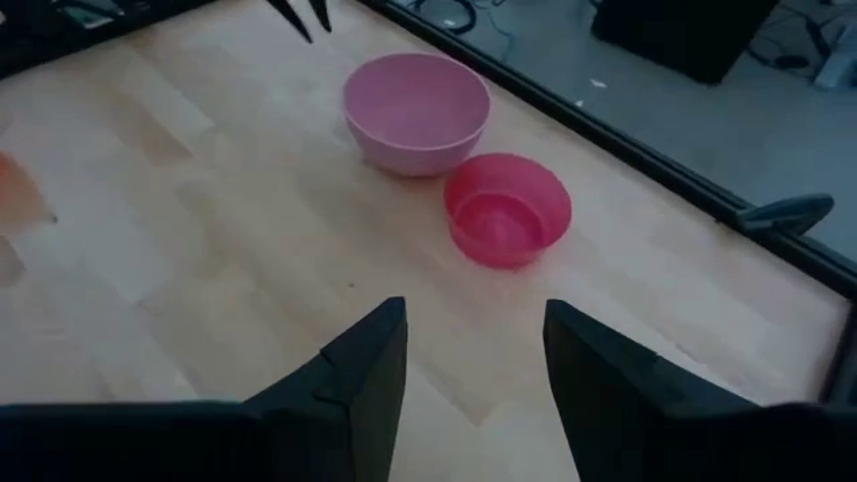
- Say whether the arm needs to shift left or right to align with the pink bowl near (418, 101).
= left
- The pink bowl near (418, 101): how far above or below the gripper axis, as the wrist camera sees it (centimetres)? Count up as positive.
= 3.4
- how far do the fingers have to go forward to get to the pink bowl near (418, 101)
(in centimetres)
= 42.0
